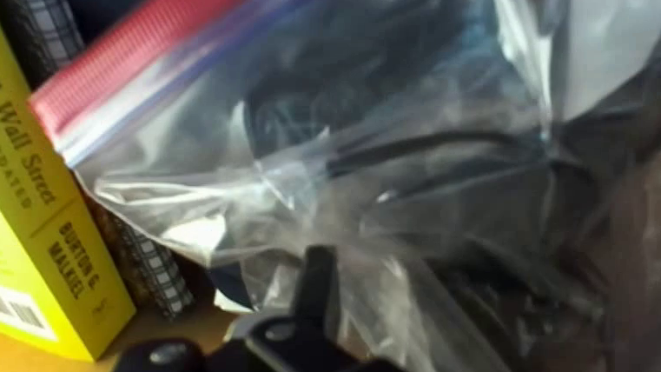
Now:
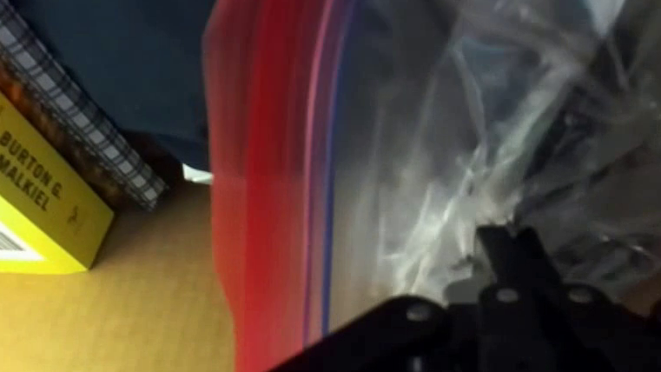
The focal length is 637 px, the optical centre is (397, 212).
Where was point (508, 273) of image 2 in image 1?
on the gripper
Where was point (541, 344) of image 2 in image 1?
on the gripper
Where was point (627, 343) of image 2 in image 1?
on the gripper
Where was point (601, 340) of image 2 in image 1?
on the gripper
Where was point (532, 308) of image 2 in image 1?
on the gripper
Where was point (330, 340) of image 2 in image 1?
on the gripper
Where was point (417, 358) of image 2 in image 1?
on the gripper
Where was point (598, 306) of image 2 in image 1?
on the gripper
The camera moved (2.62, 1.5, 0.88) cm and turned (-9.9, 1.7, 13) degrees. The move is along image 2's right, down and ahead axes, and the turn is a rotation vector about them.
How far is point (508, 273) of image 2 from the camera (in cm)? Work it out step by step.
In image 1: it moves with the camera, so can't triangulate
Depth ~ 14.2 cm
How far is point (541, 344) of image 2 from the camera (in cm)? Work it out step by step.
In image 1: it moves with the camera, so can't triangulate
Depth ~ 10.4 cm
